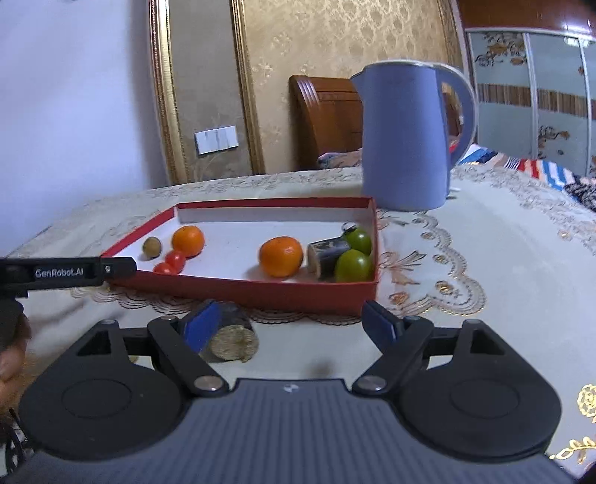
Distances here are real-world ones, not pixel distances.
Going straight from the spot at pixel x=110, y=180 to the spot at pixel x=464, y=248 covers 44.3 inches.
The distance of the spot at pixel x=387, y=34 from the spot at pixel x=83, y=269 is about 82.7 inches.
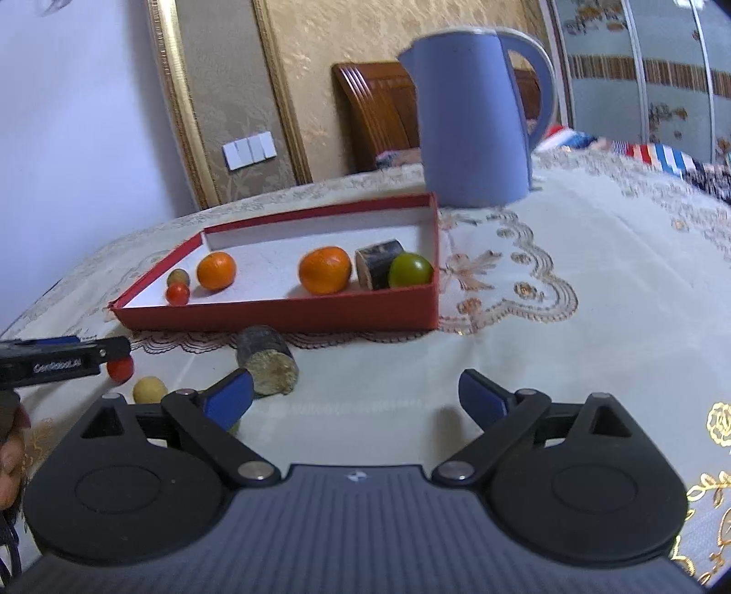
Going straight from the spot at pixel x=471, y=37 to the spot at pixel x=339, y=311 covers 13.9 inches.
The distance of the spot at pixel x=611, y=292 from the spot at pixel x=172, y=326 is about 14.2 inches.
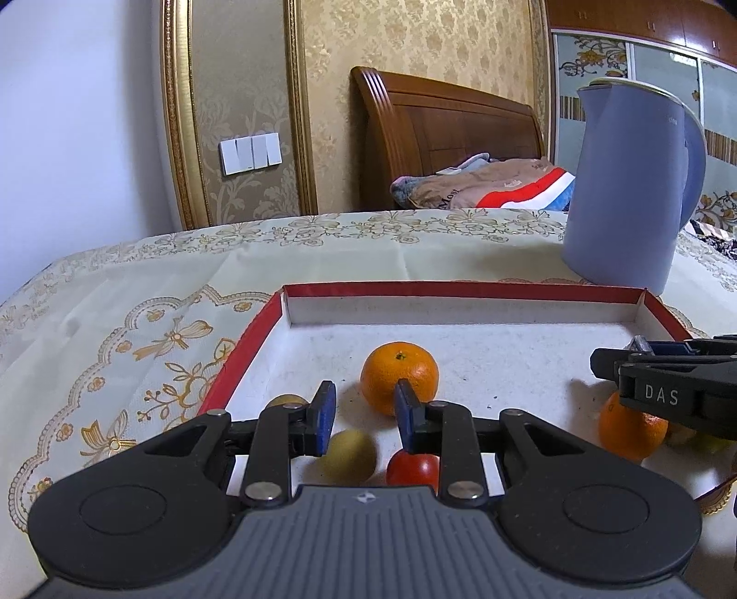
Going straight from the spot at pixel x=272, y=394 to the spot at pixel x=402, y=147 covers 42.1 inches.
The distance of the spot at pixel x=393, y=116 from the spot at pixel x=306, y=293 is about 39.9 inches.
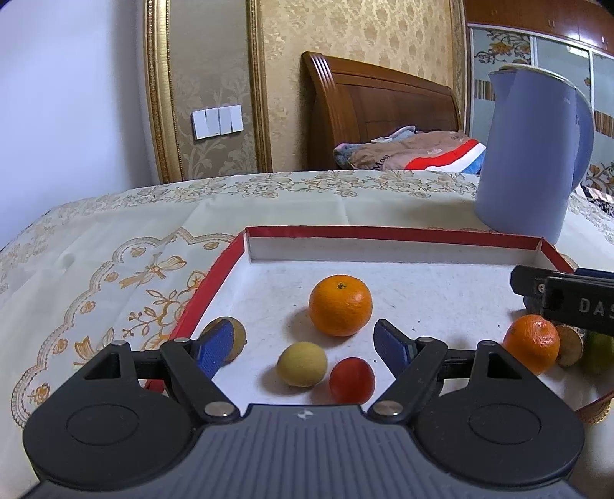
Going straight from the spot at pixel x=534, y=183 to the spot at pixel x=335, y=353 covers 12.5 inches.
The distance of the spot at pixel x=140, y=113 from the spot at pixel x=291, y=465 is about 36.6 inches.
